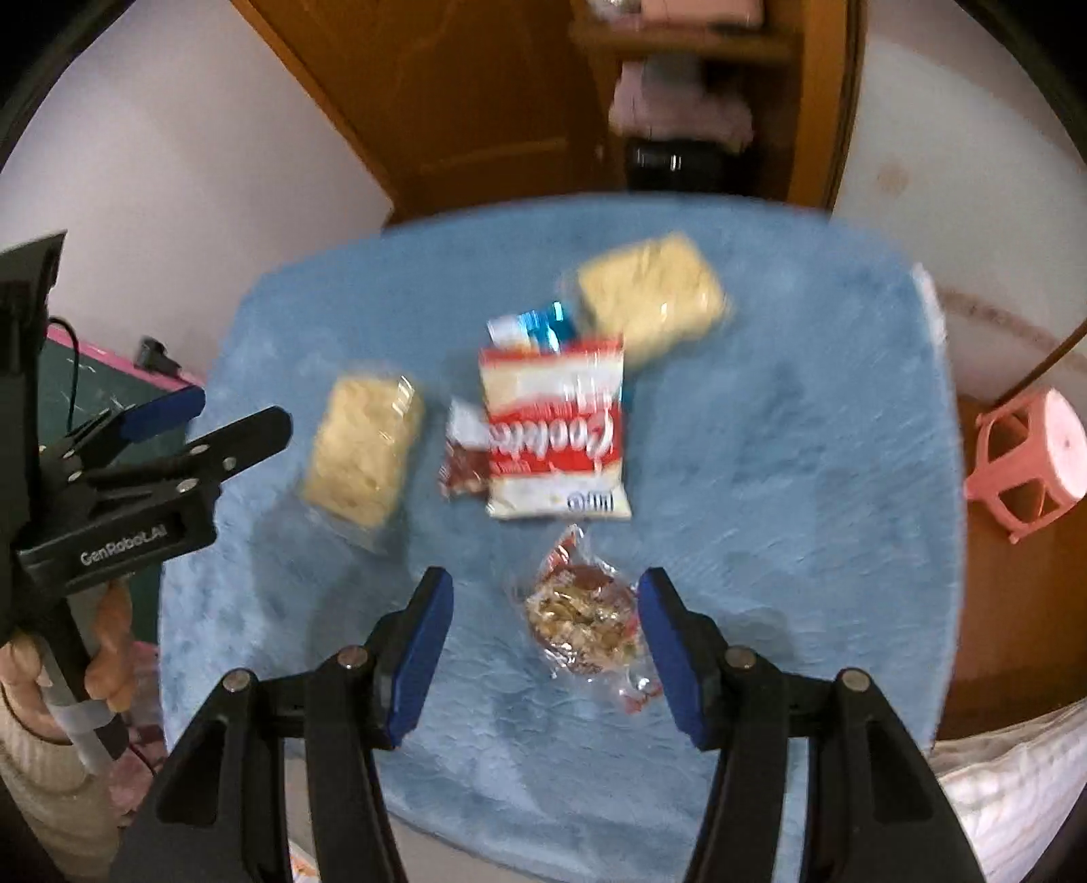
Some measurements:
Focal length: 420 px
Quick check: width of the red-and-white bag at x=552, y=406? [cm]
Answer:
6.0 centimeters
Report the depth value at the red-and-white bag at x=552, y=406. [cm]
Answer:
18.3 centimeters
